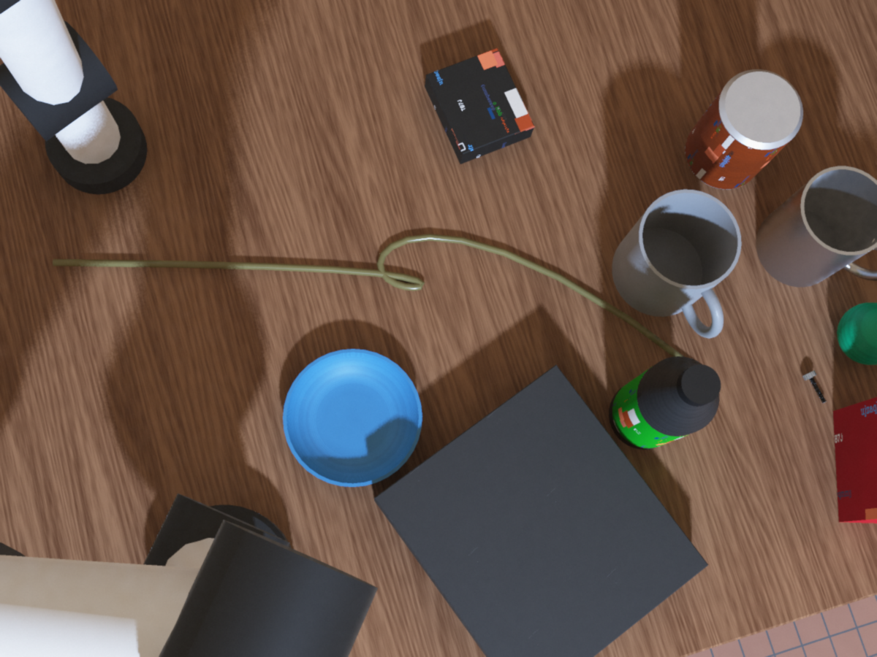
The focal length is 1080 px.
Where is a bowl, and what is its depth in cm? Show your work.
Pixel: (352, 417)
Endpoints: (303, 466), (401, 368)
Span in pixels = √((401 − 303)² + (466 − 368)²) = 139 px
Actual span ≈ 12.0 cm
Depth = focal length × actual span ÷ span in pixels = 1080 × 12.0 ÷ 139 = 93.2 cm
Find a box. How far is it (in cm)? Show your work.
Pixel: (541, 528)
Endpoints: (465, 430), (617, 637)
Span in pixels = √((617 − 465)² + (637 − 430)²) = 257 px
Actual span ≈ 21.0 cm
Depth = focal length × actual span ÷ span in pixels = 1080 × 21.0 ÷ 257 = 88.2 cm
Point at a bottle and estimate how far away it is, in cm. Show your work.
Pixel: (665, 403)
Endpoints: (648, 368), (682, 436)
Span in pixels = √((682 − 648)² + (436 − 368)²) = 76 px
Actual span ≈ 5.9 cm
Depth = focal length × actual span ÷ span in pixels = 1080 × 5.9 ÷ 76 = 83.8 cm
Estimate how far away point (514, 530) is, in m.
0.90
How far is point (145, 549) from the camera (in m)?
0.92
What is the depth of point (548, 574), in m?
0.89
